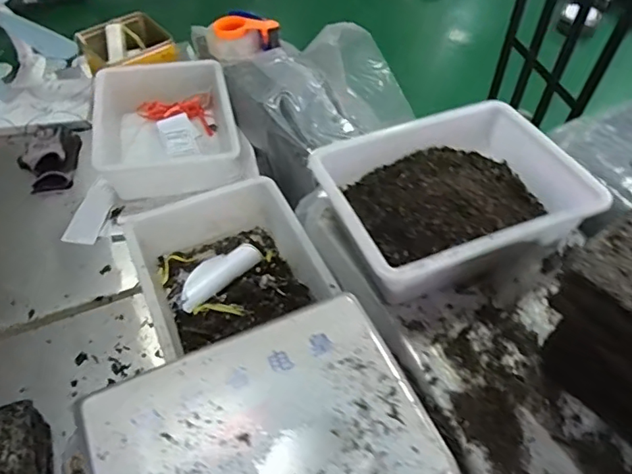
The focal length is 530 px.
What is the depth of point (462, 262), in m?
0.760
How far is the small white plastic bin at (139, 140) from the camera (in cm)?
117.8
